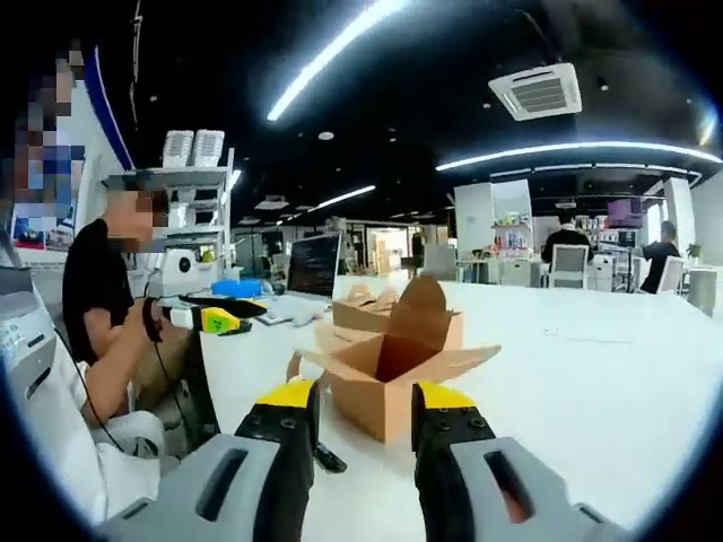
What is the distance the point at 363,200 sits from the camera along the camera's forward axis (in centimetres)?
565.3

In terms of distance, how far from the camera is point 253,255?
5.517 metres

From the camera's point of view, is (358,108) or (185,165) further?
(358,108)

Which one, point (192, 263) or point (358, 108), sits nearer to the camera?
point (192, 263)

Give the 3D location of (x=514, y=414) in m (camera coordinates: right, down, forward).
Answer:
(0.183, 0.175, 0.209)

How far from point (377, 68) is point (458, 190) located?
3.973 metres

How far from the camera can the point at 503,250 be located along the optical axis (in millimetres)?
3420

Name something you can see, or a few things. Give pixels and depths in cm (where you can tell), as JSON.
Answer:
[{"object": "counter", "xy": [588, 373]}, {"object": "monitor", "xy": [313, 265], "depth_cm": 91.9}, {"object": "black shirt", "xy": [96, 295]}, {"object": "opened paper box", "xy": [390, 373], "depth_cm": 30.4}]

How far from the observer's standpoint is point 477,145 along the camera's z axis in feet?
10.491

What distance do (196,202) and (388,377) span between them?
11.617 feet

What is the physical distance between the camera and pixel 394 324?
0.312m

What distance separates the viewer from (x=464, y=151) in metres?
3.519

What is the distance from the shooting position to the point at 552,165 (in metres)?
3.409

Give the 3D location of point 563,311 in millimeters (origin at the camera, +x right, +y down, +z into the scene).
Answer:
(601, 120, 530)

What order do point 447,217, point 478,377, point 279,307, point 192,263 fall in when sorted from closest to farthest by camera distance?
point 192,263, point 478,377, point 279,307, point 447,217

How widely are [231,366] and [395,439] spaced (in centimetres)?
33.7

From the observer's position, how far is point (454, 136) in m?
3.026

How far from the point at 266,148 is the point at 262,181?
1.315 m
